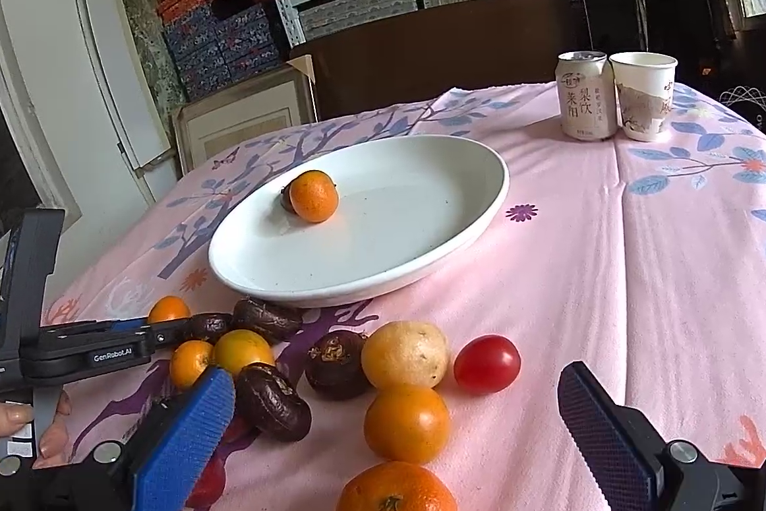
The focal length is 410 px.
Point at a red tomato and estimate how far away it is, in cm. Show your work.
Position in the image: (488, 364)
Edges: (456, 380), (517, 350)
Apparent span = √((517 − 456)² + (380 − 350)²) = 68 px
True span ≈ 3.2 cm
Distance = focal length × true span / apparent span = 410 × 3.2 / 68 = 19.3 cm
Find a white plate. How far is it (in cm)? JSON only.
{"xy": [418, 198], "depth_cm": 36.0}
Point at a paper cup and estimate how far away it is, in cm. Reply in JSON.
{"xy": [642, 76], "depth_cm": 30.8}
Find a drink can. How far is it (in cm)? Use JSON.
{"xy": [583, 72], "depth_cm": 34.6}
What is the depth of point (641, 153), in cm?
33.2
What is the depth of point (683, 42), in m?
0.779
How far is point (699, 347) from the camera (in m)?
0.160
